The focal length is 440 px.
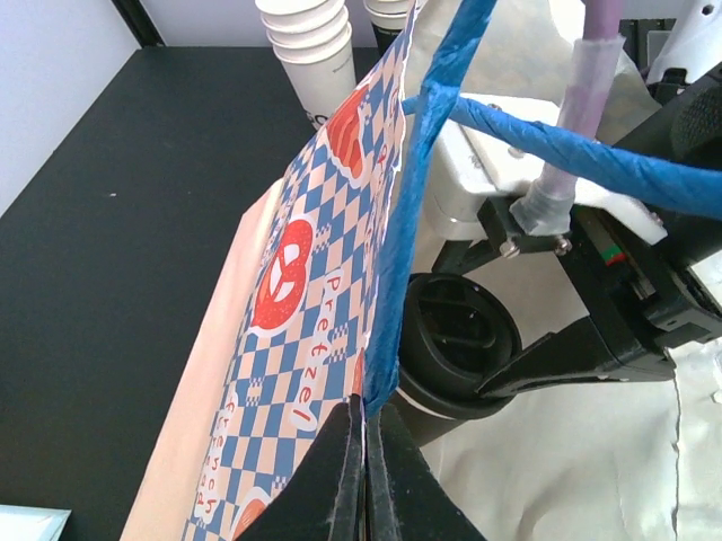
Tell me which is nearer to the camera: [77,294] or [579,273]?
[579,273]

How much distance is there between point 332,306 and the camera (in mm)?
151

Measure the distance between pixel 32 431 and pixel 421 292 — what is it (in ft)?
1.377

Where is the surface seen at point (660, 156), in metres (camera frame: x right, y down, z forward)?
(0.105, -0.042, 0.155)

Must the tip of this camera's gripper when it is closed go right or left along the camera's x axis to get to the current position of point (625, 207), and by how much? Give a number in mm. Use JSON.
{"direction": "right", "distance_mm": 85}

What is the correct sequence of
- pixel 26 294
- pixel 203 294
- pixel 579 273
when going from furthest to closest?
pixel 26 294, pixel 203 294, pixel 579 273

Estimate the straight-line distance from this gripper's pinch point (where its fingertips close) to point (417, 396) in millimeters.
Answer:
123

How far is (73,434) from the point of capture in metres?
0.410

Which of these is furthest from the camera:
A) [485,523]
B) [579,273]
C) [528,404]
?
[528,404]

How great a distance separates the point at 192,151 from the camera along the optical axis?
586 millimetres

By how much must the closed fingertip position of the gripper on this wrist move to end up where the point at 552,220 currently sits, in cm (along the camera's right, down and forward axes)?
(5.3, -4.8, 3.0)

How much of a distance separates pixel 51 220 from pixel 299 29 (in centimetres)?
40.6

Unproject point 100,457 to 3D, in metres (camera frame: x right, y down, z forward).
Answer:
(-0.236, 0.165, 0.395)

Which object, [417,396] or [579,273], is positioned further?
[417,396]

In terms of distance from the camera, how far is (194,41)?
774mm

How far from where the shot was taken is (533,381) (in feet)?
0.602

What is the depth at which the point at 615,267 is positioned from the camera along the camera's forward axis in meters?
0.156

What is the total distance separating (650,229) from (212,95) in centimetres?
63.5

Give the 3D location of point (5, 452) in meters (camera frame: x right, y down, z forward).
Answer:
(-0.338, 0.169, 0.413)

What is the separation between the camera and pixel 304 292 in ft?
0.575

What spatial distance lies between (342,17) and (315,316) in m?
0.394

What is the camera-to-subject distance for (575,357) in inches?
6.38

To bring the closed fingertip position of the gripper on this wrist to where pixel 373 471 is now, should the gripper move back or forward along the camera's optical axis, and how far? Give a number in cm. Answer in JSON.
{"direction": "back", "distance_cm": 3.2}

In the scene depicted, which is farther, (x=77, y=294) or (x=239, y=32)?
(x=239, y=32)

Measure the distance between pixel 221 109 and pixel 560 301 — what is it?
0.512 meters

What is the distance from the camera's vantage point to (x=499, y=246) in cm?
13.2
